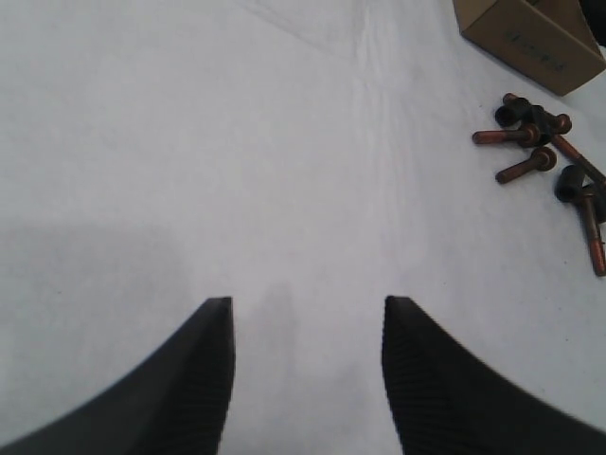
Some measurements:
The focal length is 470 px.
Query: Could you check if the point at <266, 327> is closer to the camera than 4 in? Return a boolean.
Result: False
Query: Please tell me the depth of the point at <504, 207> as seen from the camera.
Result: Roughly 352 mm.
